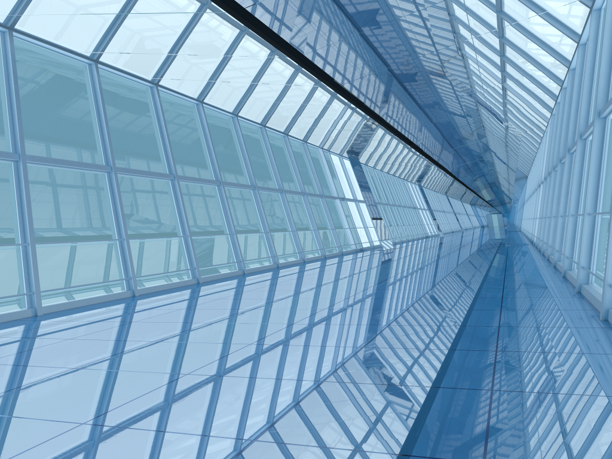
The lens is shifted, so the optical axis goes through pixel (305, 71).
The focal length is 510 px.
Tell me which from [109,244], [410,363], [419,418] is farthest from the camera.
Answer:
[109,244]

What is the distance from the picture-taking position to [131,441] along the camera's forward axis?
7.88 feet

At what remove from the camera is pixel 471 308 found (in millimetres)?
5648

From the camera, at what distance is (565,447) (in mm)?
2100

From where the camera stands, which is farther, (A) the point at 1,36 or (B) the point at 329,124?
(B) the point at 329,124

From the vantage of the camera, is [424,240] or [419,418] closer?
[419,418]

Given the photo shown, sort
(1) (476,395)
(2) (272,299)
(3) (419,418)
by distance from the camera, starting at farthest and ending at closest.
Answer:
(2) (272,299) > (1) (476,395) > (3) (419,418)

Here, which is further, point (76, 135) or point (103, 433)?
point (76, 135)

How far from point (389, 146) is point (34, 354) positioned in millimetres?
15242

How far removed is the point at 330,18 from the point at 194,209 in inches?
1378

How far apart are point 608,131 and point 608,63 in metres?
35.0

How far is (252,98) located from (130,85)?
127ft

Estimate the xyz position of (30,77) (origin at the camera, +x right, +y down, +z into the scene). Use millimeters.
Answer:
(-27741, 622, 51003)

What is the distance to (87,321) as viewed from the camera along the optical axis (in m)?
6.16

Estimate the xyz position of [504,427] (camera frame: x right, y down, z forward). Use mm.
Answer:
(916, 1641, 2333)

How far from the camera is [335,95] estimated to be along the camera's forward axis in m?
10.6

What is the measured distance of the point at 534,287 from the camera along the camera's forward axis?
7.05m

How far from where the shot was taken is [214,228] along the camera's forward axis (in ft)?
122

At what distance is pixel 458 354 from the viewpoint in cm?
369

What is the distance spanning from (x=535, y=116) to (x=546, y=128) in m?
3.67

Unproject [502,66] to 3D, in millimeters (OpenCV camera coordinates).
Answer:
(4323, -114, 11143)

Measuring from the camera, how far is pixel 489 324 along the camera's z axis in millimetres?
4675

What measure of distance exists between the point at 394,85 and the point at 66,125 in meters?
45.6
